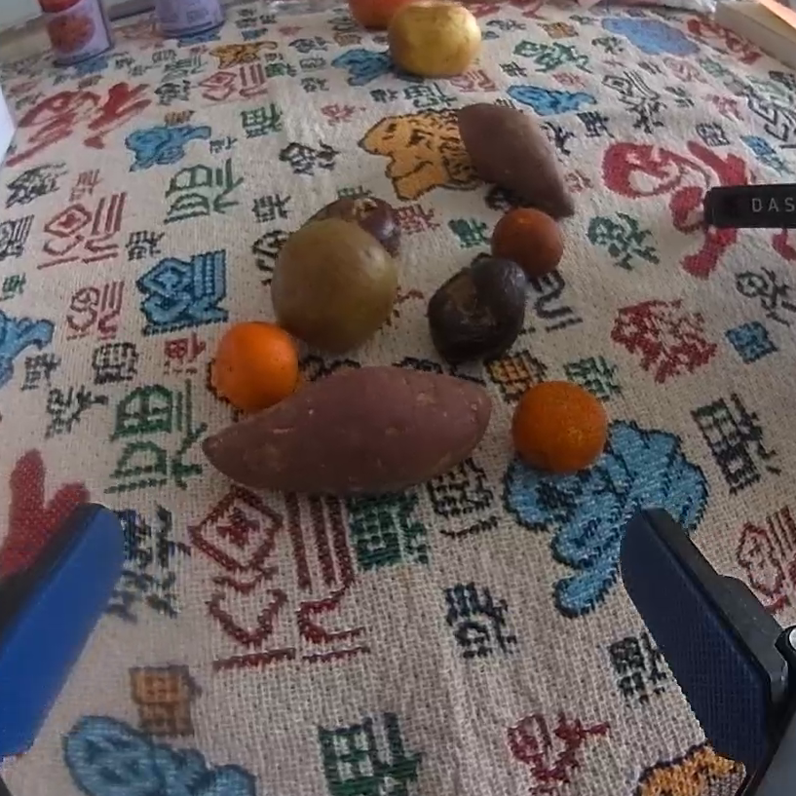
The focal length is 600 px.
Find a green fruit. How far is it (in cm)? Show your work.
Pixel: (335, 280)
Endpoints: (284, 244), (380, 327)
Apparent size = sqrt((380 - 284)**2 + (327 - 244)**2) = 127 px
Physical size ~ 4.8 cm
Depth = focal length * physical size / apparent size = 600 * 4.8 / 127 = 22.7 cm
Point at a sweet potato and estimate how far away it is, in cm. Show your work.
Pixel: (348, 431)
Endpoints: (210, 435), (487, 428)
Apparent size = sqrt((487 - 210)**2 + (435 - 428)**2) = 277 px
Physical size ~ 9.0 cm
Depth = focal length * physical size / apparent size = 600 * 9.0 / 277 = 19.5 cm
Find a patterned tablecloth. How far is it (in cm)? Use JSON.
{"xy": [718, 299], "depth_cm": 24.8}
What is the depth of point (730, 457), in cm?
19.6
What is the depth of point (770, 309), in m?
0.243
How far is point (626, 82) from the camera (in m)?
0.397
